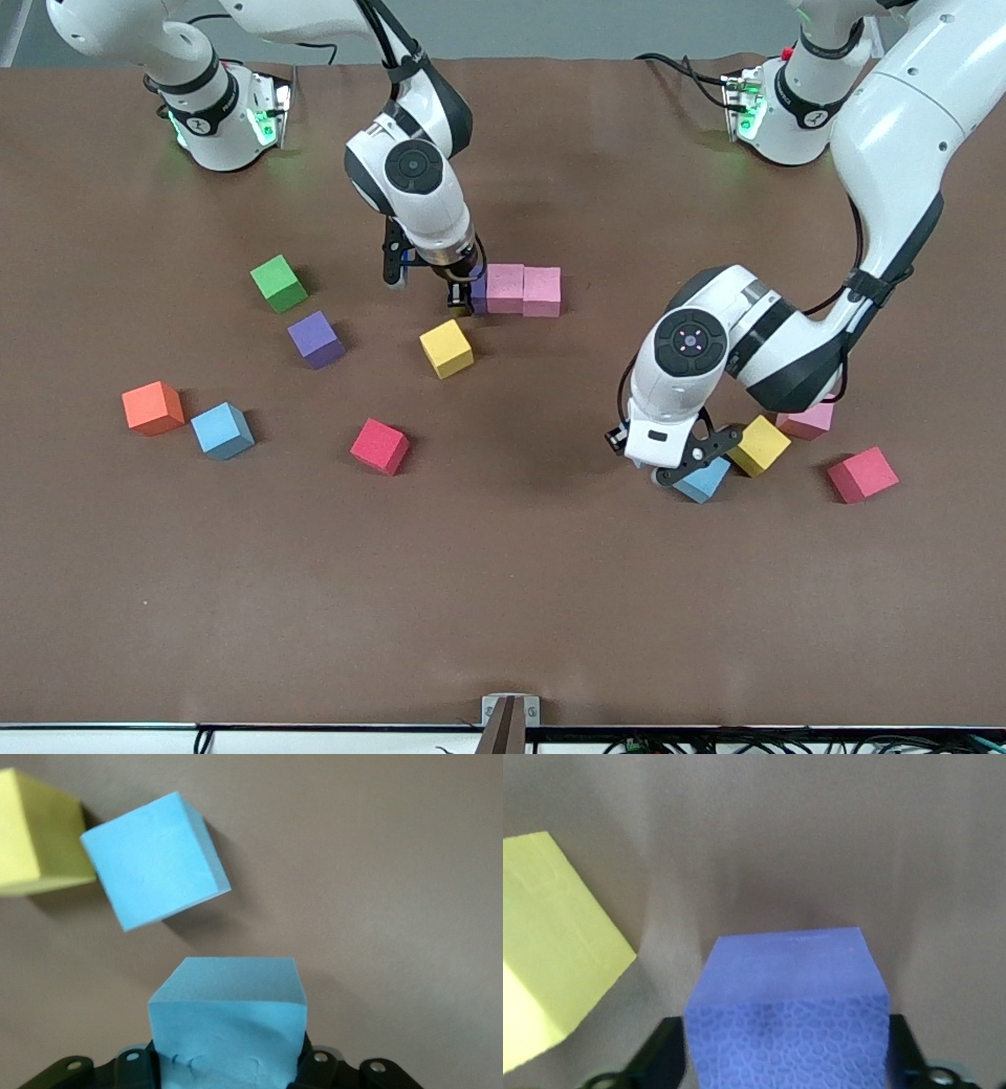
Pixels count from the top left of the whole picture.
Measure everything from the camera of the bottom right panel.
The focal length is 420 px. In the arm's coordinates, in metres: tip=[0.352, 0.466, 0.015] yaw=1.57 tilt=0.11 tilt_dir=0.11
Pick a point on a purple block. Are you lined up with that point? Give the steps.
Purple block: at (785, 1032)
Going straight down, the gripper lands at: (784, 1029)
Gap right in the picture ≈ 0.003 m
Gap up in the picture ≈ 0.025 m
Picture right, in the arm's axes = (cos(yaw), sin(yaw)) = (cos(1.57), sin(1.57)) = (0.001, 1.000)
Picture up, in the arm's axes = (-sin(yaw), cos(yaw)) = (-1.000, 0.001)
Move = gap right · picture right + gap up · picture up = 0.003 · (0.001, 1.000) + 0.025 · (-1.000, 0.001) = (-0.025, 0.003) m
Goal = tip + move = (0.352, 0.466) + (-0.025, 0.003) = (0.327, 0.469) m
Distance to move = √((-0.025)² + 0.003²) = 0.025 m
Lined up (within 0.02 m)? 0.025 ≥ 0.02, so no
